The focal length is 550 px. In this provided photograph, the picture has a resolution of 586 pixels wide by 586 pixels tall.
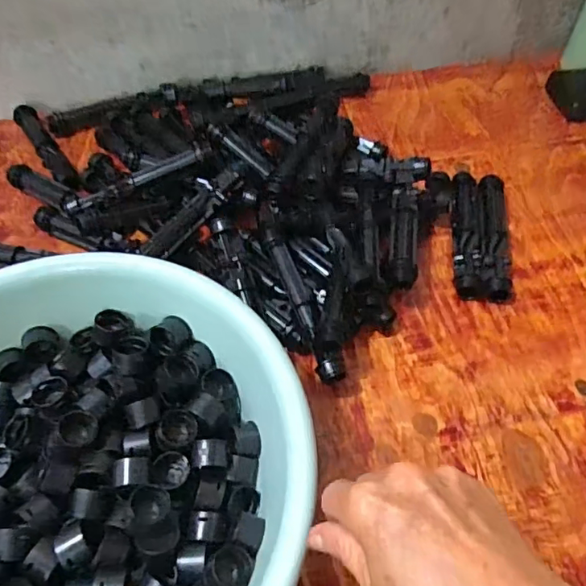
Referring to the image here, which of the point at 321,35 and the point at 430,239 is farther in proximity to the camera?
the point at 321,35

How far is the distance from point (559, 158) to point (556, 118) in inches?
3.14

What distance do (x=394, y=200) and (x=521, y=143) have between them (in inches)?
8.18

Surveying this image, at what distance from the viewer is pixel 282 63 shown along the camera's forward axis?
2.178 feet

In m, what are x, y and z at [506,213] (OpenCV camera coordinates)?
(0.213, -0.079, 0.548)

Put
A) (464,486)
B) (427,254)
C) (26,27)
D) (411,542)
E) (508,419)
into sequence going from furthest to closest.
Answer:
(26,27)
(427,254)
(508,419)
(464,486)
(411,542)

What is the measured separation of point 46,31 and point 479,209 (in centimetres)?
48.9

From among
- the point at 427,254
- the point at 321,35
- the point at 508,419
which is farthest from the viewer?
the point at 321,35

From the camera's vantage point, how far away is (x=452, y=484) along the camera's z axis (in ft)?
0.786

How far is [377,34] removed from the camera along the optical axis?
66.8 cm

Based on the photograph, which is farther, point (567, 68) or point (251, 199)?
point (567, 68)

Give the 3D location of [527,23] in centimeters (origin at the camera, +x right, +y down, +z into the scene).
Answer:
(29.6, -34.0, 69.3)

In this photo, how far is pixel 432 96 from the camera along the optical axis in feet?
2.231

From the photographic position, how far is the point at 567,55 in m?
0.712

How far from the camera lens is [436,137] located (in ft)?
2.068

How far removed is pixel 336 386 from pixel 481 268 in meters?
0.176

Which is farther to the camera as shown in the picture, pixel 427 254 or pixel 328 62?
pixel 328 62

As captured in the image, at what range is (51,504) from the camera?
13.08 inches

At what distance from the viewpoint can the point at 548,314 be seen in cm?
49.0

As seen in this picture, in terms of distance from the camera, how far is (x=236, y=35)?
62.8 centimetres

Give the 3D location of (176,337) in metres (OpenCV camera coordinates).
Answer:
(-0.085, 0.033, 0.403)

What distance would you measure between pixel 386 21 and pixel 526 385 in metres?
0.459

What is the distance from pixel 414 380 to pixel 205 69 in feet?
1.458
